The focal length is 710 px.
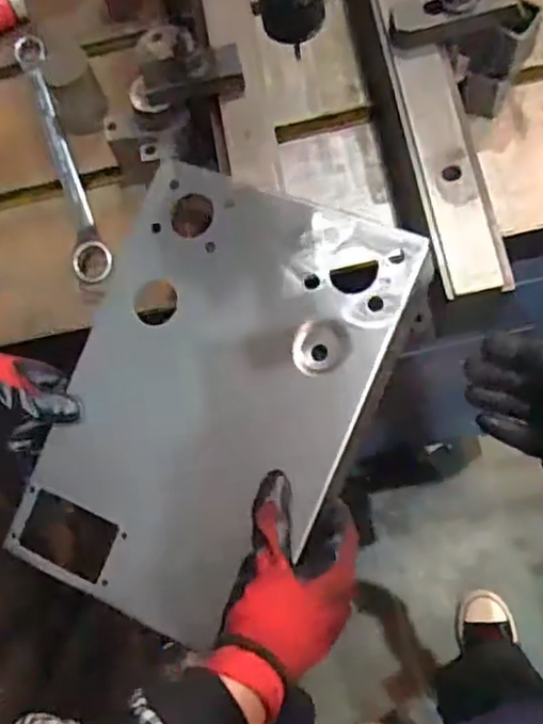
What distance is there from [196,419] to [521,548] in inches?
37.88

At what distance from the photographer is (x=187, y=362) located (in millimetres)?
488

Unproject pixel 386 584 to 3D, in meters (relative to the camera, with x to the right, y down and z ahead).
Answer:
(0.214, 0.416, 1.279)

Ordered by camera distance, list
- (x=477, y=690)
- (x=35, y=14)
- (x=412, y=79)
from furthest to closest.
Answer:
1. (x=477, y=690)
2. (x=35, y=14)
3. (x=412, y=79)

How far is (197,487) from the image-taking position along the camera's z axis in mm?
474

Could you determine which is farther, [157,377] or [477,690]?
[477,690]

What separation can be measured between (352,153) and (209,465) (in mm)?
338

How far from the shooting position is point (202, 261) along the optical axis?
1.638 ft

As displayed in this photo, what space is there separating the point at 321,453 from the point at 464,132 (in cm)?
28.5

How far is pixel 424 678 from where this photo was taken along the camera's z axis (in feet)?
4.02

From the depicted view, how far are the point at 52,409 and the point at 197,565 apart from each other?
0.15 meters

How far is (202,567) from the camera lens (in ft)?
1.50

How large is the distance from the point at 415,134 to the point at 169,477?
0.32 m

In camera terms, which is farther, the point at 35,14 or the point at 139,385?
the point at 35,14

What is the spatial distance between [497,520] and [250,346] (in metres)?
0.94

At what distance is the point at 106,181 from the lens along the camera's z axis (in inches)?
26.96

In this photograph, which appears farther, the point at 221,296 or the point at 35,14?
the point at 35,14

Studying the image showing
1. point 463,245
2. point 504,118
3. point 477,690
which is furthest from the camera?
point 477,690

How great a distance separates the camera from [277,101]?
2.225 feet

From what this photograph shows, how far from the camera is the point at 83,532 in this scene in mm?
484

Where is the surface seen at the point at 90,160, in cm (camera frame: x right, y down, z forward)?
(-17.1, -18.6, 69.1)

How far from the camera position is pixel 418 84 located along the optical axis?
1.939 ft

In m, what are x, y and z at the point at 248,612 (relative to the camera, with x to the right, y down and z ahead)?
(-0.014, 0.150, 0.407)
